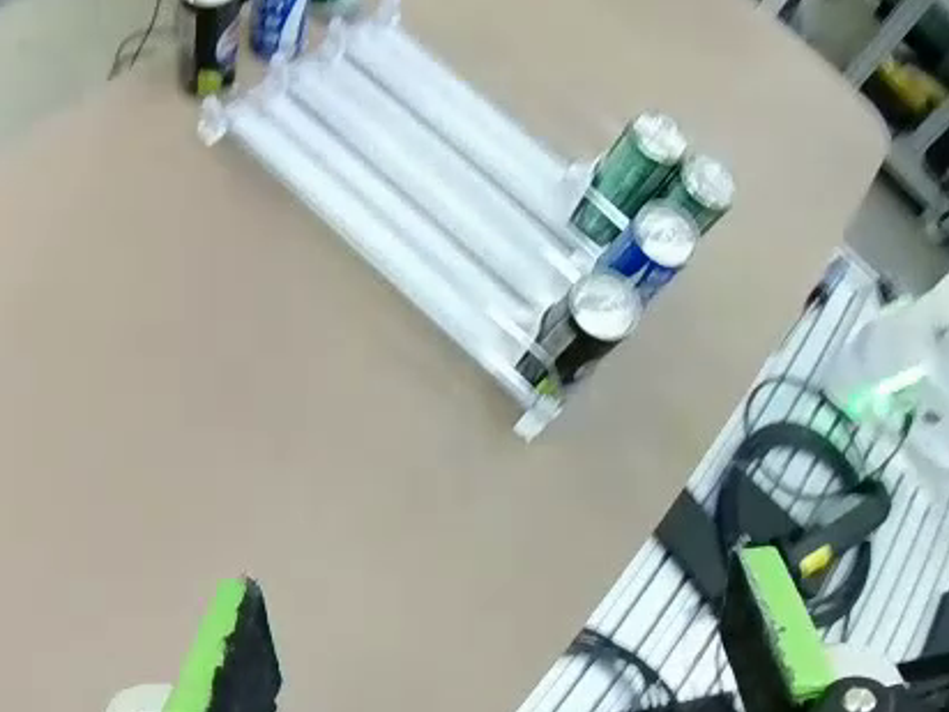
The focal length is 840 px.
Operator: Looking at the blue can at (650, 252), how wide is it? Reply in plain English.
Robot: Looks like 6.3 cm.
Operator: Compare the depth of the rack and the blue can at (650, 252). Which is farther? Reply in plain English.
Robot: That's the rack.
